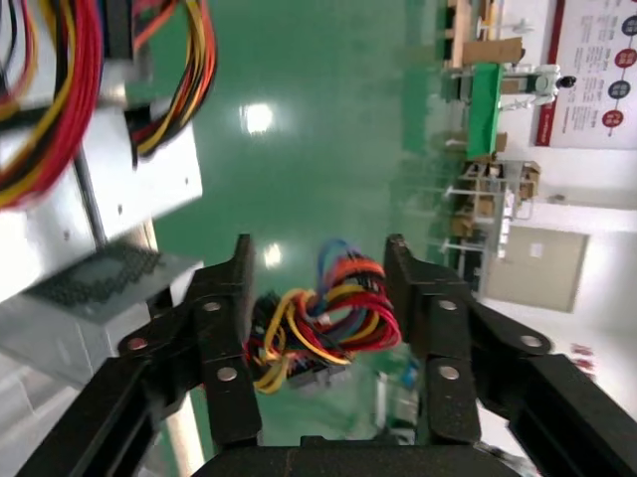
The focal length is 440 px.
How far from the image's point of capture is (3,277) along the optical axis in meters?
0.193

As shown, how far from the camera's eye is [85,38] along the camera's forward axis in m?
0.167

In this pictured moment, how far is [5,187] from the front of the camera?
173 millimetres

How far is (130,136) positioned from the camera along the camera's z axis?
0.249 m
